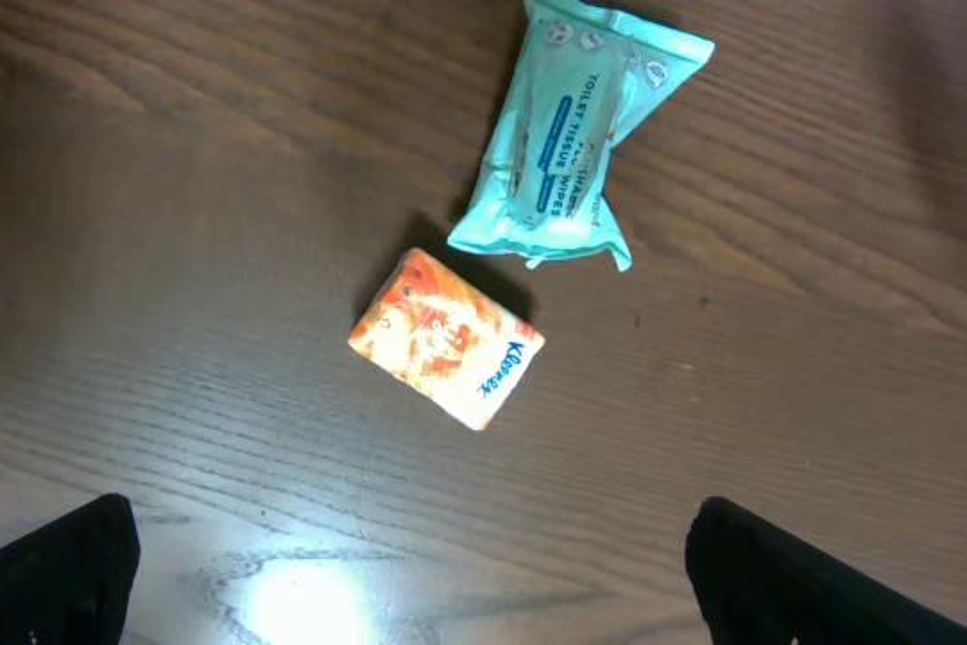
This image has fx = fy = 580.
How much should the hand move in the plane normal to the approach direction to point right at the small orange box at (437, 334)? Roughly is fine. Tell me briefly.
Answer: Move 1 centimeter to the right and 4 centimeters down.
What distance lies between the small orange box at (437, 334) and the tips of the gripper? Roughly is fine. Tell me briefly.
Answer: Around 16 centimeters to the small orange box.
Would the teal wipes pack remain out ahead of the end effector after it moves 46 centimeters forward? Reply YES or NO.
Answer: NO.
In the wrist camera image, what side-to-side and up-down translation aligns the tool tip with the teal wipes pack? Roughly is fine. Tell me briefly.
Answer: That's 8 centimeters to the right and 6 centimeters up.
